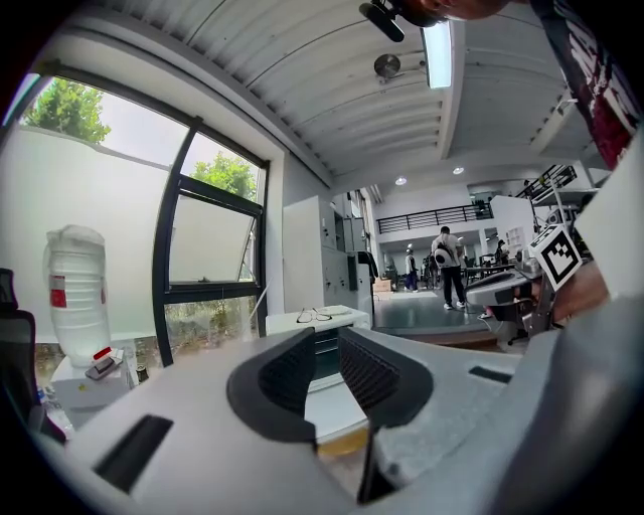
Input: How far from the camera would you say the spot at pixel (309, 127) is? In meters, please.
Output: About 1.52 m.
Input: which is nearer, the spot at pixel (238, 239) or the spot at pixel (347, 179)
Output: The spot at pixel (238, 239), it seems.
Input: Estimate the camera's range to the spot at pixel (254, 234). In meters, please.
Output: It's about 1.52 m away.
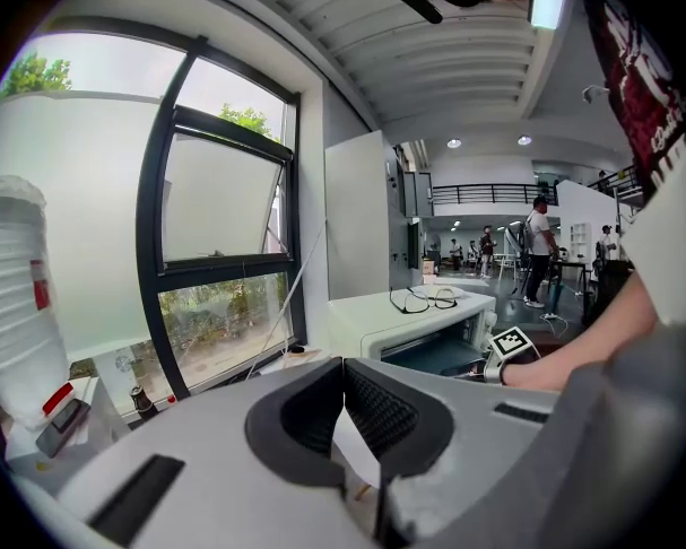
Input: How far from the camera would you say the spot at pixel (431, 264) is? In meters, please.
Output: About 4.98 m.
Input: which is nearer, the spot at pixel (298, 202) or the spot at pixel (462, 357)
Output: The spot at pixel (462, 357), it seems.
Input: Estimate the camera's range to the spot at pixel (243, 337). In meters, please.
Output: It's about 1.06 m away.
